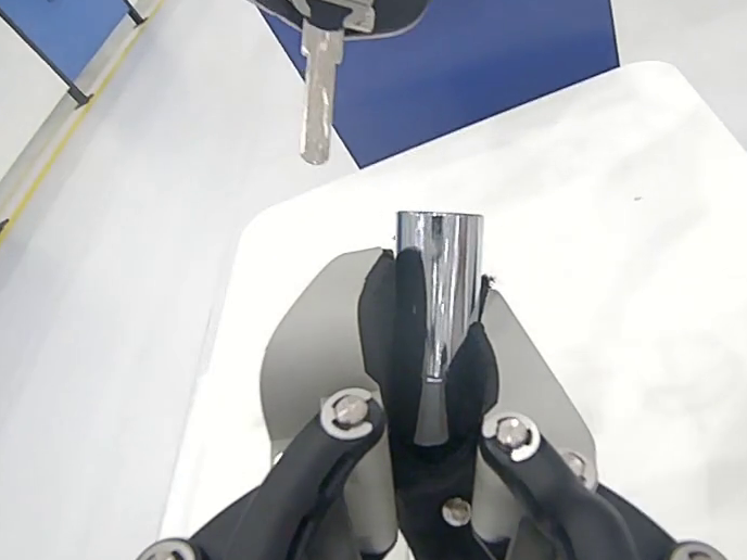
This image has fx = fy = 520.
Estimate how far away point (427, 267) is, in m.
0.109
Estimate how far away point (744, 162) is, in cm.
46.9
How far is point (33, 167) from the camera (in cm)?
335.3
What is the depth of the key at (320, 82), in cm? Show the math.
Physical size ~ 3.3 cm
Endpoints: (319, 165), (322, 31)
Apparent size = sqrt((322 - 319)**2 + (165 - 31)**2) = 134 px
Depth = focal length * physical size / apparent size = 520 * 3.3 / 134 = 12.8 cm
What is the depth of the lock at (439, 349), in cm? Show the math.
Physical size ~ 4.8 cm
Endpoints: (439, 212), (439, 442)
Apparent size = 442 - 212 = 230 px
Depth = focal length * physical size / apparent size = 520 * 4.8 / 230 = 10.9 cm
